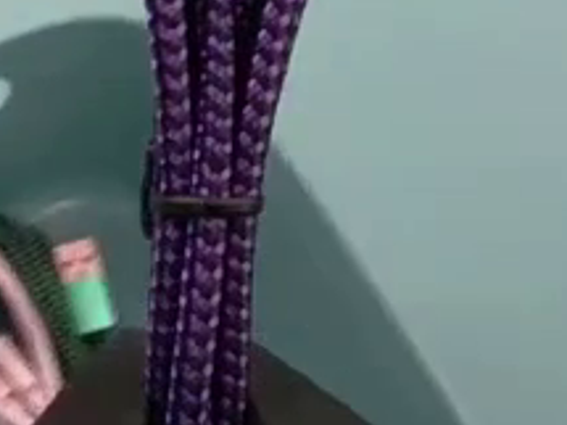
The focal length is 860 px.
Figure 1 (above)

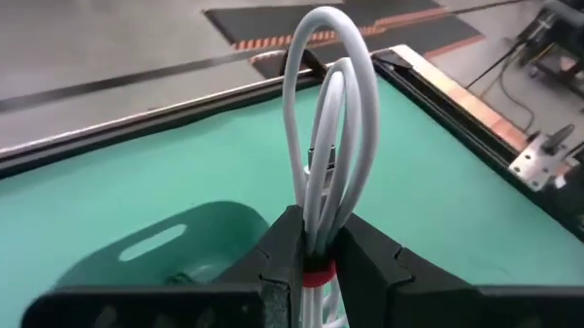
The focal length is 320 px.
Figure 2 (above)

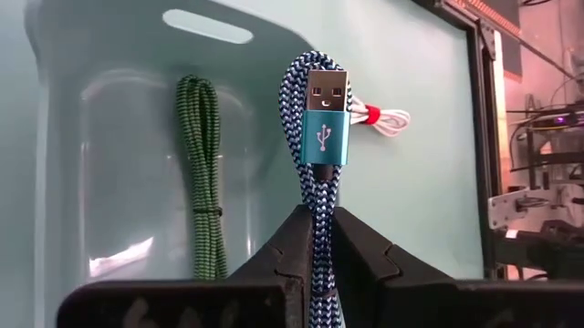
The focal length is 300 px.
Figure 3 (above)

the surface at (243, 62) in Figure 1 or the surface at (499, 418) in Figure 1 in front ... the surface at (243, 62) in Figure 1
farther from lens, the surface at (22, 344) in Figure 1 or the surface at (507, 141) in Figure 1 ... the surface at (507, 141) in Figure 1
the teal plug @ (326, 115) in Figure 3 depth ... 99 millimetres
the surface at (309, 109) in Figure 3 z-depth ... 100 millimetres
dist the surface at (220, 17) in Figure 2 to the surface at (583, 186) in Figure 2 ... 2243 millimetres
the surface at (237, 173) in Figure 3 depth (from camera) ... 225 millimetres
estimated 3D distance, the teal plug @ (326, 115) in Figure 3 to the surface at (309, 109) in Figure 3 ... 6 millimetres
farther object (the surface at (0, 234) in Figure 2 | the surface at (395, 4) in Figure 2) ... the surface at (395, 4) in Figure 2
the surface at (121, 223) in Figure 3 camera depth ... 176 millimetres
